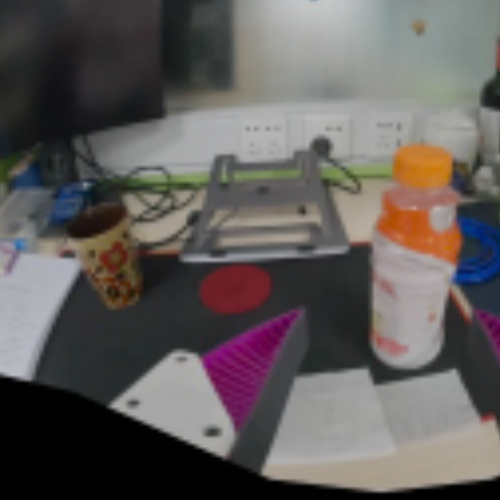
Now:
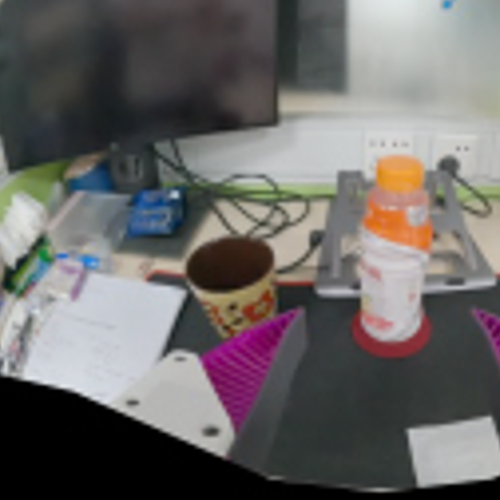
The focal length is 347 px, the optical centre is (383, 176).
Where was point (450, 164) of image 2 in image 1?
[322, 145]
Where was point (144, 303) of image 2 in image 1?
[53, 272]
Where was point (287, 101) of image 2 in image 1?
[177, 97]
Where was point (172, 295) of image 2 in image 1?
[72, 264]
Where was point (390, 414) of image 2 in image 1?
hidden
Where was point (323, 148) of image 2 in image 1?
[207, 138]
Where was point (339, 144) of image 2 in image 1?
[220, 133]
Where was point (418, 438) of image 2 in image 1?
hidden
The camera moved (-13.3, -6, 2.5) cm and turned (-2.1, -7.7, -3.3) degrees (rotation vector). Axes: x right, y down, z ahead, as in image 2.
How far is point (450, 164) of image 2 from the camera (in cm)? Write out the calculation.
In image 1: (322, 145)
Lens distortion: small
With the camera's turn undone = (322, 145) rotated by (2.1, 7.7, 3.3) degrees = (371, 131)
Disparity in x = 371 - 450 = -79 px
Pixels from centre = 371 - 383 = -12 px
Depth = (focal length * move right - pixels from centre * move ahead) / disparity = (347 * (-13.3) - (-12) * 2.5) / (-79) = (-4615.1 - (-30)) / (-79) = -4585.1 / (-79) = 58.0 cm
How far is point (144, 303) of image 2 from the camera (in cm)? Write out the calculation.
In image 1: (53, 272)
Lens distortion: too large to triangulate
Depth by eye: about 33.5 cm
